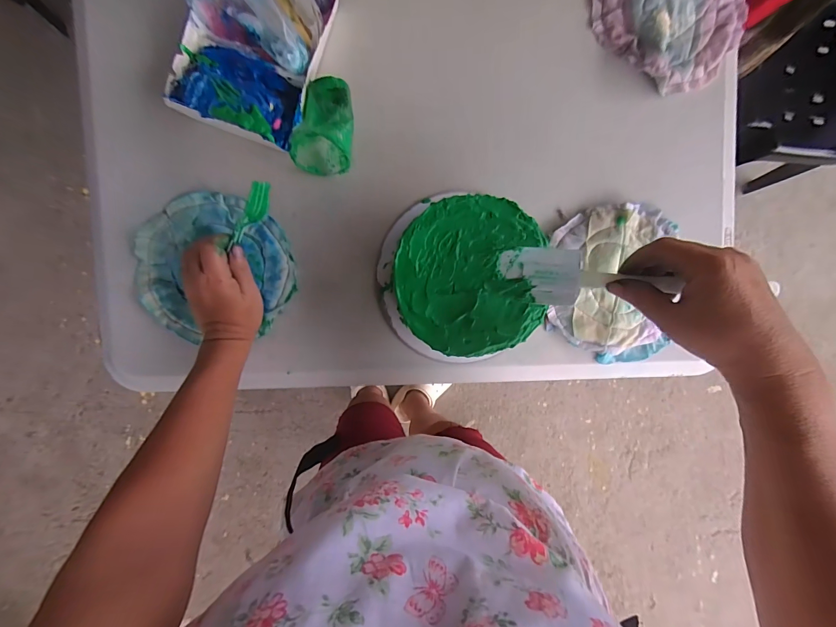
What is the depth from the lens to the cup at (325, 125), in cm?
38.2
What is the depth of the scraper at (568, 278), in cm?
29.6
